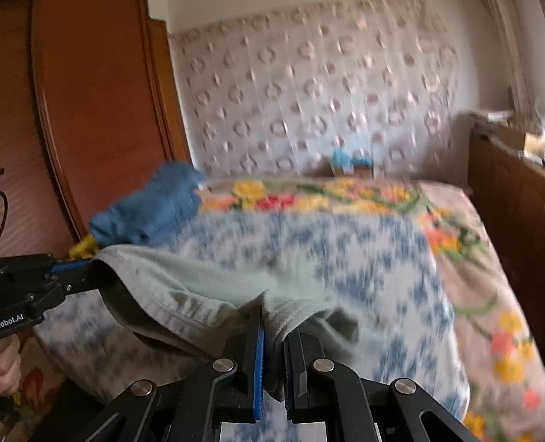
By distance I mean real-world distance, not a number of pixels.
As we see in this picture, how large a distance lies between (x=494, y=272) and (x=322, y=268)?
2.401 feet

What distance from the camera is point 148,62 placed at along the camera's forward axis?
3.789ft

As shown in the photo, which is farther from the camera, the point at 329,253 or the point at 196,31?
the point at 196,31

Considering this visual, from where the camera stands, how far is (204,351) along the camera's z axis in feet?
0.45

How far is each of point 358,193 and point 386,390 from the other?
52.39 inches

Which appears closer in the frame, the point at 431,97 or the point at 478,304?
the point at 478,304

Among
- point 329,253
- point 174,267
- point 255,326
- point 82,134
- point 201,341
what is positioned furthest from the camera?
point 82,134

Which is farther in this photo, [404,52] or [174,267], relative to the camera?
[404,52]

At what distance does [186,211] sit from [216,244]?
0.13 metres

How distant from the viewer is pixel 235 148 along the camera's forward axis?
7.618ft

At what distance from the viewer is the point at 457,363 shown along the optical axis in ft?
0.73

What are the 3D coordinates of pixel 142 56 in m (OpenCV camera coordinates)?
(-0.658, -0.881, 1.109)

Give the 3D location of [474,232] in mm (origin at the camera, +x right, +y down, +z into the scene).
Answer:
(824, 19, 892)

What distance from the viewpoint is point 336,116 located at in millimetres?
1984

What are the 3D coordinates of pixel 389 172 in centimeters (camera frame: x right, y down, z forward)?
(92.2, -40.2, 201.0)

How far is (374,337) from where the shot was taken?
0.912ft

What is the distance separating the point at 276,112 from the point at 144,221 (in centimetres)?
182.7

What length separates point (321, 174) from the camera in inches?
87.11

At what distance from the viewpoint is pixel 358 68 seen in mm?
1759

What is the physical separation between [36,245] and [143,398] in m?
0.95

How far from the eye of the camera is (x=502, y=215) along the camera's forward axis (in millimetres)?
1264

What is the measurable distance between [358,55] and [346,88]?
292 mm

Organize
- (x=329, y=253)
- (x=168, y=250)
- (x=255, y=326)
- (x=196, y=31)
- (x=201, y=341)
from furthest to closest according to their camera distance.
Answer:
(x=196, y=31)
(x=168, y=250)
(x=329, y=253)
(x=201, y=341)
(x=255, y=326)
